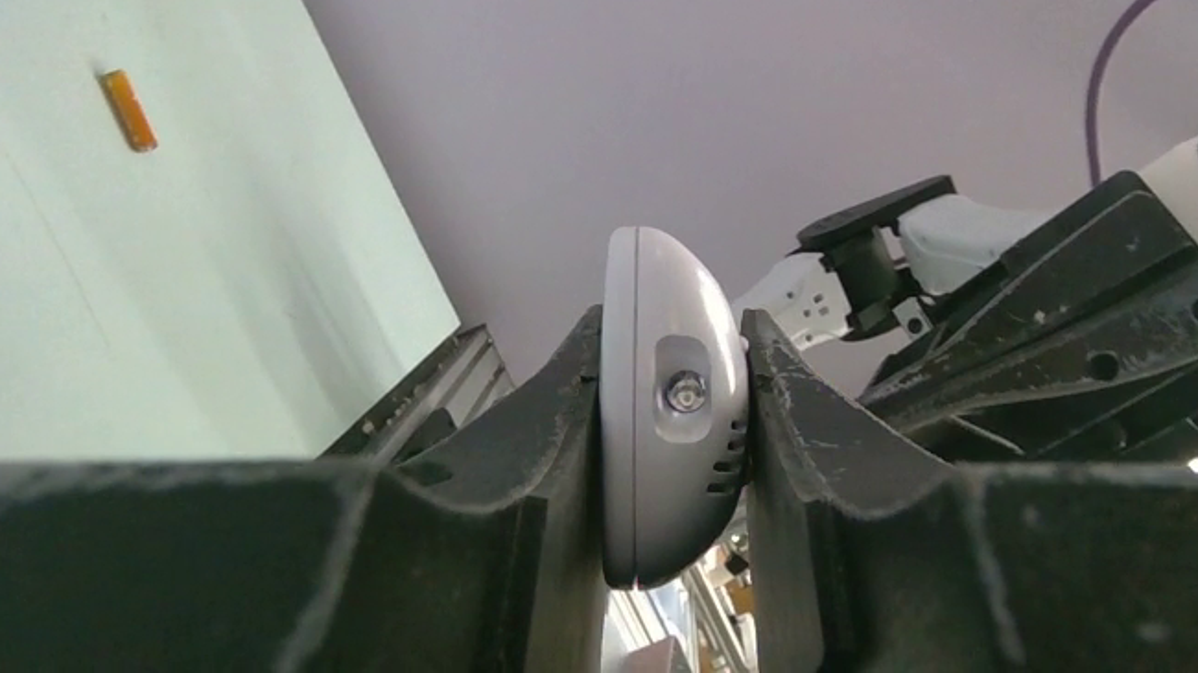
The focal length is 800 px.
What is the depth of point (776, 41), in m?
0.810
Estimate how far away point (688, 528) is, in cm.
10.0
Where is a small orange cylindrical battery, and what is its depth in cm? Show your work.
Location: (115, 82)
Edges: (111, 73), (146, 150)
Size in pixels = √((146 - 111)² + (150 - 73)²) = 85 px
Real size ≈ 4.4 cm
Depth = focal length × real size / size in pixels = 800 × 4.4 / 85 = 41.4 cm
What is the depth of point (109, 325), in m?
0.342
